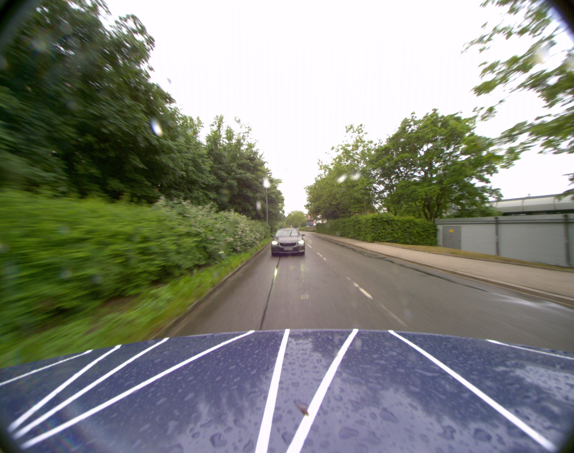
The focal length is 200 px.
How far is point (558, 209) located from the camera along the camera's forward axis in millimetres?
21306

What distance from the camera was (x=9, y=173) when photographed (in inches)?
170

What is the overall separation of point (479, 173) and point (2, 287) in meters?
25.6

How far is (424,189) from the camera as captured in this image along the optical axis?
60.1 ft

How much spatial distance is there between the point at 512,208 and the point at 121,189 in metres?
38.4

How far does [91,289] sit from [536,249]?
65.2ft

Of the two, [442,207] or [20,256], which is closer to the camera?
[20,256]

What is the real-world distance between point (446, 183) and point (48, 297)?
886 inches

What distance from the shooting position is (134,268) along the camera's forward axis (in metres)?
3.81

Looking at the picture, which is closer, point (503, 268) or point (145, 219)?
point (145, 219)

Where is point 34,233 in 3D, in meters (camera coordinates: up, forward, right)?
(-0.07, 2.94, -3.70)

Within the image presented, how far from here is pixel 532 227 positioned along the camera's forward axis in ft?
39.7

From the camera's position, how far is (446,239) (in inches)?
689

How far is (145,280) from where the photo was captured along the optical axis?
12.9ft

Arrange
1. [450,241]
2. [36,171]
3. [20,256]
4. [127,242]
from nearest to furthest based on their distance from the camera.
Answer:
[20,256], [127,242], [36,171], [450,241]

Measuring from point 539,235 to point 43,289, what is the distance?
20.2 m

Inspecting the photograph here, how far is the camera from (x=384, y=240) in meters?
17.3

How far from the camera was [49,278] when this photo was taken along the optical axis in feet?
8.83

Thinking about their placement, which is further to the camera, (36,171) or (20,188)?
(36,171)

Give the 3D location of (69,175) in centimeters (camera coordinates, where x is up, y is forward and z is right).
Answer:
(210, 801, -870)

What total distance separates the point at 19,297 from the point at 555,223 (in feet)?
65.8

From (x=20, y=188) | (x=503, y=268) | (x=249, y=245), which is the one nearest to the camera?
(x=20, y=188)

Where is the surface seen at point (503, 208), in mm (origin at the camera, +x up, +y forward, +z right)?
(2558, 25709, 27519)
